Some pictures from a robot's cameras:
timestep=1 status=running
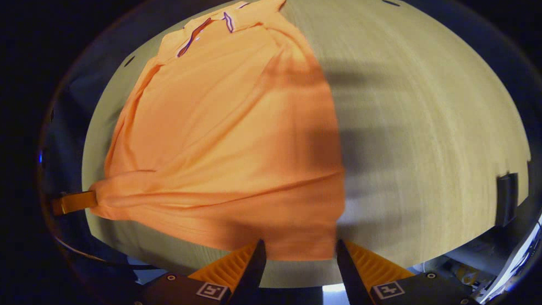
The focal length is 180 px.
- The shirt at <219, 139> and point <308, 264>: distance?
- Approximately 15.0 centimetres.
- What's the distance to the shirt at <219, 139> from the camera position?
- Approximately 16.2 centimetres.
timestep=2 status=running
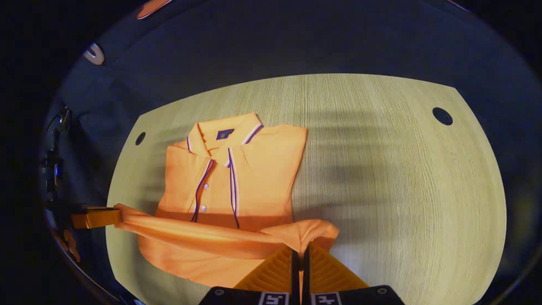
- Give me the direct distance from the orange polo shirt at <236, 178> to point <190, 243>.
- Approximately 14.4 centimetres.
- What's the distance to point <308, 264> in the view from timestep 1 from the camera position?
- Approximately 11.9 centimetres.
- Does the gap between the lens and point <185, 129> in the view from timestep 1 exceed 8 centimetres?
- Yes.
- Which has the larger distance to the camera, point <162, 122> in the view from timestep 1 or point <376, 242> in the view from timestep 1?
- Point <162, 122> in the view from timestep 1.
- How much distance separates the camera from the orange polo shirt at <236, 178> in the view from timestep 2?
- Approximately 29.0 centimetres.
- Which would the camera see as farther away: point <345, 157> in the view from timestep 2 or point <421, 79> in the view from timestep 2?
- Point <421, 79> in the view from timestep 2.
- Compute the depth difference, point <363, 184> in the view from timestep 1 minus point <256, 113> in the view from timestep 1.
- Approximately -3.6 centimetres.
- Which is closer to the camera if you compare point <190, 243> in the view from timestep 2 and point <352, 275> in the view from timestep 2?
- Point <352, 275> in the view from timestep 2.
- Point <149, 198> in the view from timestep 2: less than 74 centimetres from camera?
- Yes.
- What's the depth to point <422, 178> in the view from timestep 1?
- Approximately 11.3 centimetres.
